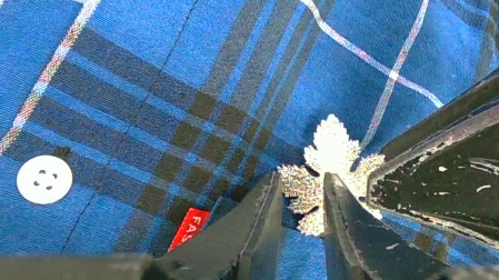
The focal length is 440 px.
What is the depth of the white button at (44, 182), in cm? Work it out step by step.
True size: about 1.2 cm
Edges: (44, 156), (44, 203)
Size in pixels = 203 - 156 = 47 px
Distance from the camera = focal length * true size / size in pixels = 440 * 1.2 / 47 = 11.2 cm
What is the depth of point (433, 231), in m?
0.170
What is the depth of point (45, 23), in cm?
11.4
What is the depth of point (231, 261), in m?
0.076
